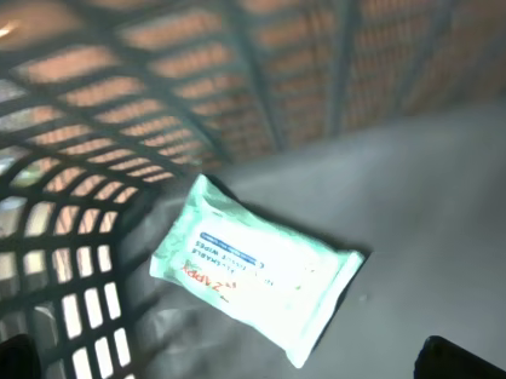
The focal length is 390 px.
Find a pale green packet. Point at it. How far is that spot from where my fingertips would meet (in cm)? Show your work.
Where the fingertips would meet: pixel (220, 357), depth ≈ 9.5 cm
Pale green packet: pixel (265, 273), depth ≈ 26.7 cm
Ahead = object depth − fingertip depth = 26.7 − 9.5 = 17.2 cm
Right of the fingertips ≈ 2.9 cm
Down from the fingertips ≈ 0.3 cm
Straight-line distance = √(ahead² + right² + down²) = √(17.2² + 2.9² + 0.3²) = 17.4 cm
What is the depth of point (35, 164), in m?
0.197
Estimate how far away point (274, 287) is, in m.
0.266
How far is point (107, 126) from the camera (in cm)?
17.8
